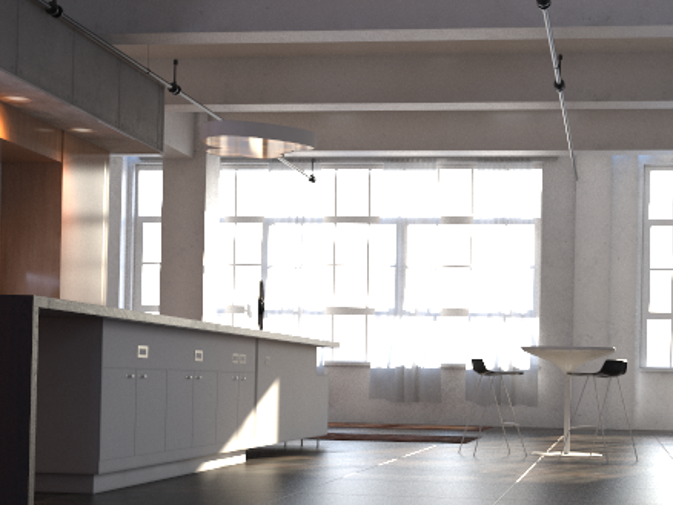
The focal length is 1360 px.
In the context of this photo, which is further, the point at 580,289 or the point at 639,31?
the point at 580,289

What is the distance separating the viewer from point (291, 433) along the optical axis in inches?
438

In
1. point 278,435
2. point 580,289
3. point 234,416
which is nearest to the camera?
point 234,416

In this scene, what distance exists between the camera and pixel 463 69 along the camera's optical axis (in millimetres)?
13999

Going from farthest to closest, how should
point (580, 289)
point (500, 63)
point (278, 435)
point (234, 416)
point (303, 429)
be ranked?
point (580, 289) > point (500, 63) > point (303, 429) > point (278, 435) > point (234, 416)

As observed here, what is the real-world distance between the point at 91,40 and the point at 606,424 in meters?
10.2

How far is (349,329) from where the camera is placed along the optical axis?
1980 cm

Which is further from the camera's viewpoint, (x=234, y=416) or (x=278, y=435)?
(x=278, y=435)

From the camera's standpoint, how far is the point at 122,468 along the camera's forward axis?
7.36m

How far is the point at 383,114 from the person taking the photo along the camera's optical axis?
672 inches

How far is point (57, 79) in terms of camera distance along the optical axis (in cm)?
1064

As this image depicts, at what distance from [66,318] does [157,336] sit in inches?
34.5

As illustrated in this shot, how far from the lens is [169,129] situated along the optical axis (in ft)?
54.1

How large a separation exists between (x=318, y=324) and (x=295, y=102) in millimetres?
5926

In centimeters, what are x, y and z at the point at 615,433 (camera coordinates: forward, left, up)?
(1712, -357, -231)

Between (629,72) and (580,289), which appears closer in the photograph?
(629,72)

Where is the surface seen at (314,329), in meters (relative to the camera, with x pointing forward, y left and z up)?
(19.67, 0.32, -1.11)

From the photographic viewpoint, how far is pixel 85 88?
11.2 meters

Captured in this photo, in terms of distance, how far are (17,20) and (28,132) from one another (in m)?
1.51

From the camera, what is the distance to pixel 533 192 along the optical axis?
1945 cm

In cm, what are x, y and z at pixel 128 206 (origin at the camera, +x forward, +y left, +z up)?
(2053, 307, 67)

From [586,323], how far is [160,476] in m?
11.7

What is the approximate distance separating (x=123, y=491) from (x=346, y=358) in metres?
12.6
